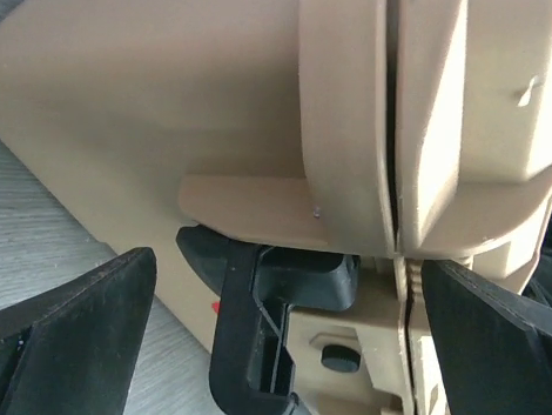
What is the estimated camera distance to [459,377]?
115 millimetres

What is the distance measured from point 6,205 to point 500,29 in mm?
205

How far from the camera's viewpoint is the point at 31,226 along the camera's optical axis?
220 millimetres

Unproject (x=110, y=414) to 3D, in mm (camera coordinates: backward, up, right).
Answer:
(-116, -52, -41)

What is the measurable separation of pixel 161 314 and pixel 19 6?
204 millimetres

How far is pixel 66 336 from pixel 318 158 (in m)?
0.066

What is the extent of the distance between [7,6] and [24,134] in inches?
2.51

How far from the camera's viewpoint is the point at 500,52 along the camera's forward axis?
105 millimetres

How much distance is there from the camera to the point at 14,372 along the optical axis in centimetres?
7.6

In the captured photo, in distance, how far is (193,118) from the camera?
139 millimetres

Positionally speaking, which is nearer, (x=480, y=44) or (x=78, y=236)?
(x=480, y=44)

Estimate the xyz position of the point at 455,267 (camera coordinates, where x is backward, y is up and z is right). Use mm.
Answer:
(-125, -17, 49)

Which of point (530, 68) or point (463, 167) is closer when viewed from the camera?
point (530, 68)

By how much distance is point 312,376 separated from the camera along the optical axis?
233 millimetres

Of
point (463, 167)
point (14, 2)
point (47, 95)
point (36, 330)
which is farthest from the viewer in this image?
point (14, 2)

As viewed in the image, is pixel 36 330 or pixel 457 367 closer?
pixel 36 330

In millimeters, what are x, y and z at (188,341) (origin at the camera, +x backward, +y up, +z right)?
(-355, -103, -67)

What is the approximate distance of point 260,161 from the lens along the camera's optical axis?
141mm

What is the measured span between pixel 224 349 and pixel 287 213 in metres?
0.044

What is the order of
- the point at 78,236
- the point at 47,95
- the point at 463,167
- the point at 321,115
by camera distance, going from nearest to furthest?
the point at 321,115 < the point at 463,167 < the point at 47,95 < the point at 78,236

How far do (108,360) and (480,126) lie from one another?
111mm

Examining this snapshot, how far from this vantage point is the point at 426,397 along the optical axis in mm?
211

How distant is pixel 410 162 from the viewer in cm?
10.6
